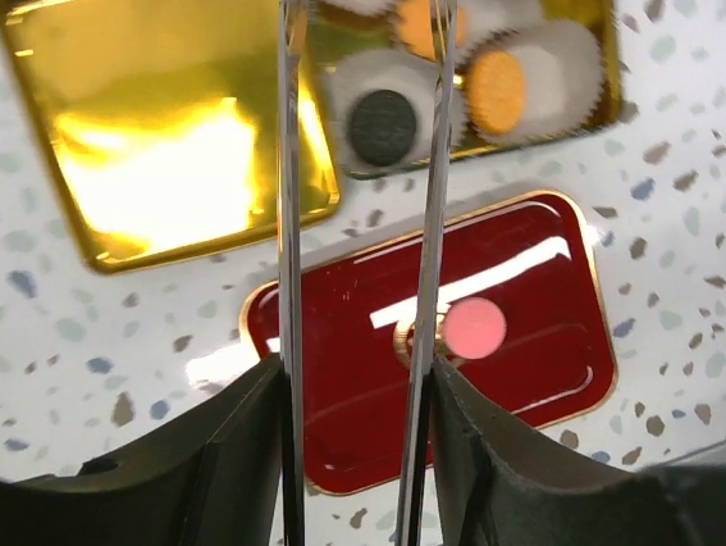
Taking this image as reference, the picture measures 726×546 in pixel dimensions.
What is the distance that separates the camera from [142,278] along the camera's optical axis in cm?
34.4

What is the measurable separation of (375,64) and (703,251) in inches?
10.75

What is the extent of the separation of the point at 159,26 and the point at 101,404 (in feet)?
0.844

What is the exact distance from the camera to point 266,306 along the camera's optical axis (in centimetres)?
34.5

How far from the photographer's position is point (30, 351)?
1.150 feet

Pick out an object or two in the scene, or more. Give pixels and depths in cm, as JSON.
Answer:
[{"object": "gold tray", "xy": [159, 149], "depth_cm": 32.9}, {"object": "tin", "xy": [603, 59], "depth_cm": 29.6}]

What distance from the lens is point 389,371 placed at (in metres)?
0.361

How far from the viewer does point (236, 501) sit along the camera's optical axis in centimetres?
9.0

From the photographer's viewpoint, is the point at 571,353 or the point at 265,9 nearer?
the point at 265,9

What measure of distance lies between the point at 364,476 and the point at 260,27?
0.315m

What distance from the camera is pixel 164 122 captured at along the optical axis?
32.6cm

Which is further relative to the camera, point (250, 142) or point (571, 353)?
point (571, 353)

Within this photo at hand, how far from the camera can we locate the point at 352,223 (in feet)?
1.124

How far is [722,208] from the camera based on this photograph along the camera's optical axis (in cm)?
35.1

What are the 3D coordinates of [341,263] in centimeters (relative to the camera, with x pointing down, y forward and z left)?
(-0.6, 34.4, 1.5)

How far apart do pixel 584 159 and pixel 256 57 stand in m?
0.230

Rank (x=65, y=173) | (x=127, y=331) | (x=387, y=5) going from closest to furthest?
(x=387, y=5)
(x=65, y=173)
(x=127, y=331)

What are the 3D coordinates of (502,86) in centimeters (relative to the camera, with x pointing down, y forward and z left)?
(-11.5, 30.6, -8.7)
